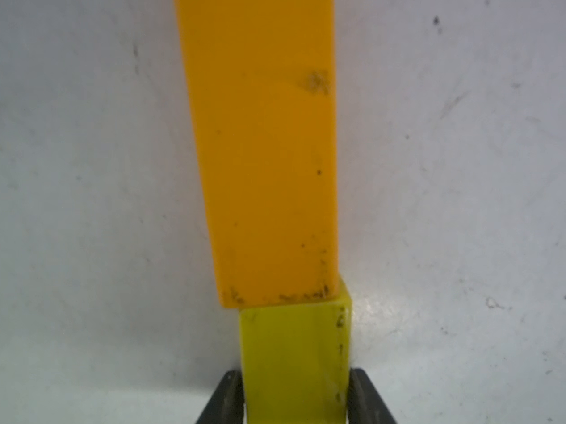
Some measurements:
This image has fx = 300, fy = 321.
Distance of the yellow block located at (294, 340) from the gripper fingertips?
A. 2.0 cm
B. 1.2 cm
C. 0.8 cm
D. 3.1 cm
D
